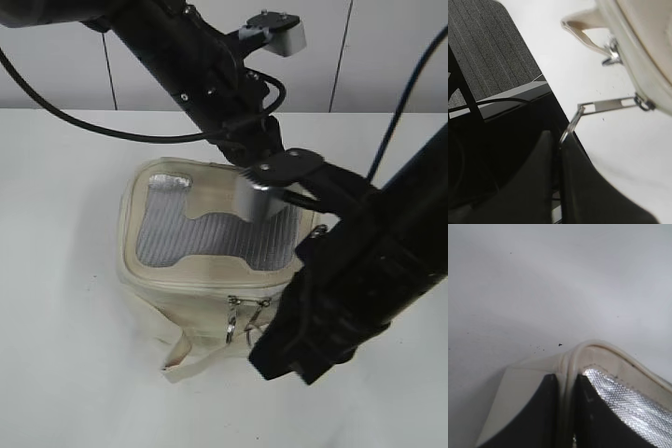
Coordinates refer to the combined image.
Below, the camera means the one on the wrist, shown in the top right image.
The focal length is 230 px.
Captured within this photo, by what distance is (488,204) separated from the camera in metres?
0.065

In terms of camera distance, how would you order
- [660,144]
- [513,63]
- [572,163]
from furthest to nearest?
[513,63] > [660,144] > [572,163]

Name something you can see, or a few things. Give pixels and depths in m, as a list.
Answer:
- zipper (609, 105): 0.235 m

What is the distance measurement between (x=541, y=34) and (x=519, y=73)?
3.314ft

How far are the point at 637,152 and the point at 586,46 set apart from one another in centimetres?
12.1

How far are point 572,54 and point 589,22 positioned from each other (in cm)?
3.8

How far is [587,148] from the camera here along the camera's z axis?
249 millimetres

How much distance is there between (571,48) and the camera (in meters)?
0.251

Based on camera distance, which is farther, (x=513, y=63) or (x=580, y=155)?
(x=513, y=63)

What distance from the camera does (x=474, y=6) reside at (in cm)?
135.4

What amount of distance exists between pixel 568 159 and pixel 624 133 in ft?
0.496

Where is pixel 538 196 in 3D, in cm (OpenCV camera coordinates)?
(-0.6, 2.5, 6.8)

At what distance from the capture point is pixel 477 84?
140.1 cm

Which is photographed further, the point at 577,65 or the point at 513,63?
the point at 513,63

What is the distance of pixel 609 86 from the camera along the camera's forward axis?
0.769ft

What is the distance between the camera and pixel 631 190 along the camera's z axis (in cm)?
23.0

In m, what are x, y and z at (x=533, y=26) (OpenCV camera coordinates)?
(-0.032, -0.102, 0.271)

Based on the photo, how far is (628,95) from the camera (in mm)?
226
